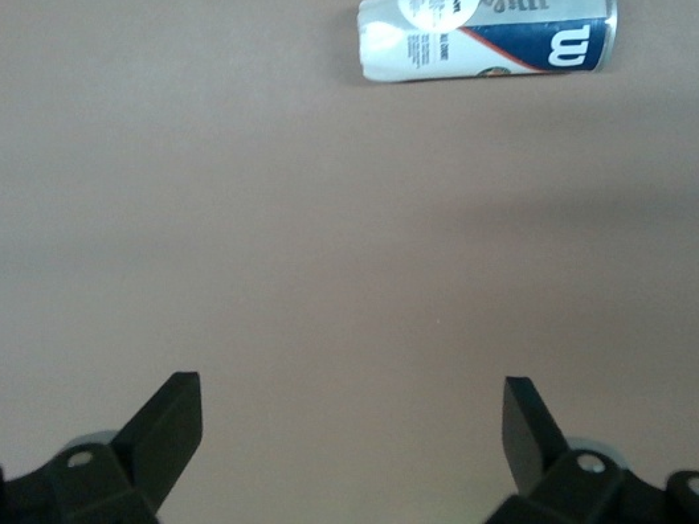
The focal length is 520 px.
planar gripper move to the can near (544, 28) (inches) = 5.6 right, 7.5 up
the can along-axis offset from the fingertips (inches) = 10.8
